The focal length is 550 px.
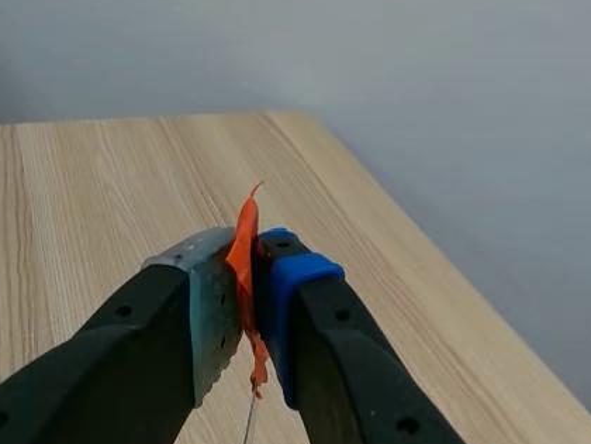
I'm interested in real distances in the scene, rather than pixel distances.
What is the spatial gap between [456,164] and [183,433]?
1.917 feet

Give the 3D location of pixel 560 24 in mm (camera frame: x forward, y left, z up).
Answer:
(680, -329, 245)

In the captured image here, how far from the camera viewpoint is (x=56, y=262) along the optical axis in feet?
1.612

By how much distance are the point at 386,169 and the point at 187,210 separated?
1.200 ft

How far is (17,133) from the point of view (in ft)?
2.081

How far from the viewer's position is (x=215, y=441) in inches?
15.16

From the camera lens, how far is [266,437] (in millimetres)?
395

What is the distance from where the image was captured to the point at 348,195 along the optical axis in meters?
0.667

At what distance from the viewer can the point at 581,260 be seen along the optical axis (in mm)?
875

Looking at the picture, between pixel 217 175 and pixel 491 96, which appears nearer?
pixel 217 175

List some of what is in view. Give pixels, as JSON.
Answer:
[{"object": "orange-red tag", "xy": [248, 272]}]

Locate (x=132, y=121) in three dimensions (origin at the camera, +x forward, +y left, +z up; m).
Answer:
(0.708, 0.208, 0.127)

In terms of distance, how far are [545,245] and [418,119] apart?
0.986ft

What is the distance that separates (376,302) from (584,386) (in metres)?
0.744

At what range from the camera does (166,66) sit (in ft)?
2.633

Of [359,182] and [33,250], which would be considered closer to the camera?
[33,250]

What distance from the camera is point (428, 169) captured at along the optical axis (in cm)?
82.9

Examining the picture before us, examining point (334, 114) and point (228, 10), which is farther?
point (334, 114)
